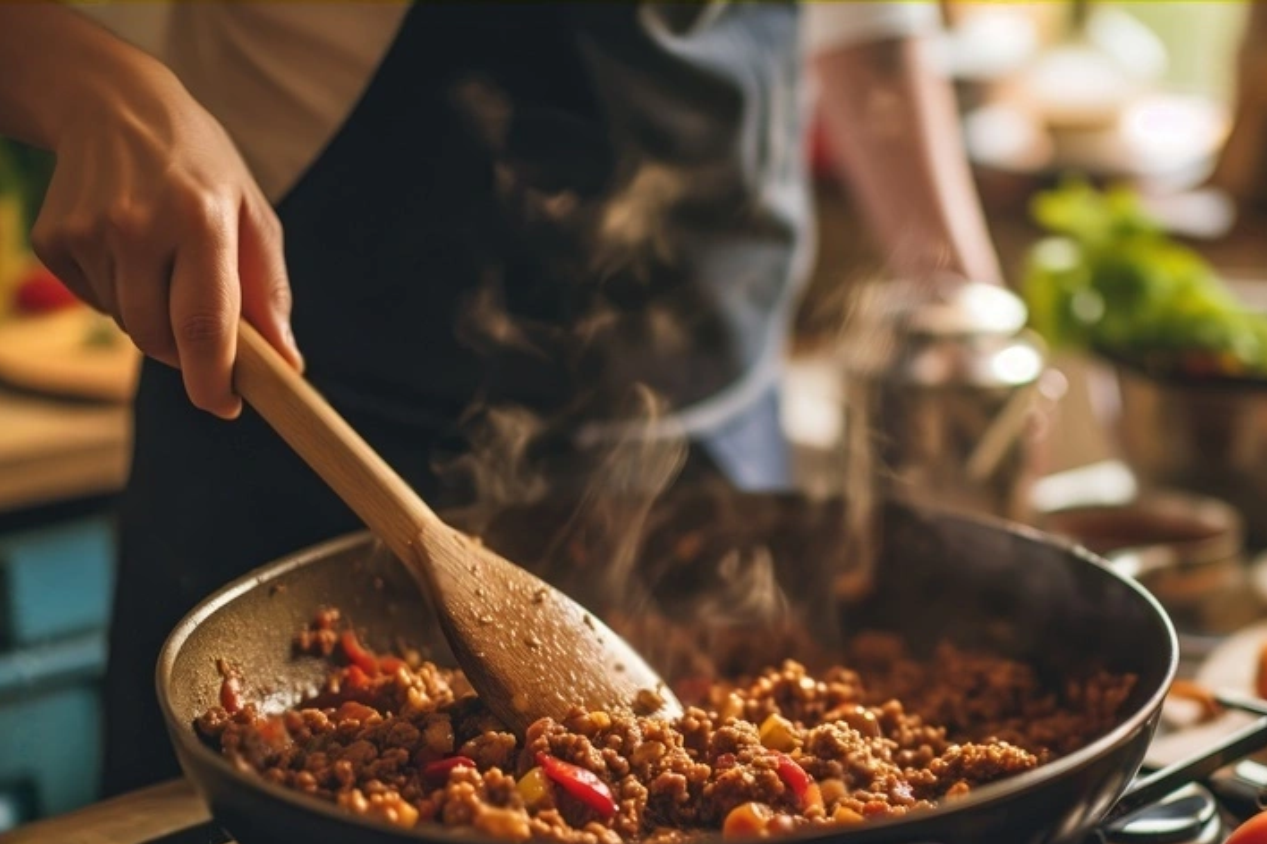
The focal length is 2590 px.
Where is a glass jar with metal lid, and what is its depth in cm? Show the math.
Position in the image: (954, 397)
Edges: (935, 285), (974, 510)
Size in pixels = √((974 − 935)² + (510 − 285)²) = 228 px
Physical size ≈ 13.4 cm
Depth = focal length × physical size ÷ size in pixels = 2590 × 13.4 ÷ 228 = 152.2 cm
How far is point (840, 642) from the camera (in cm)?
133.1
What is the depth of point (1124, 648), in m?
1.20
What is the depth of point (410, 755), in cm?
109.9
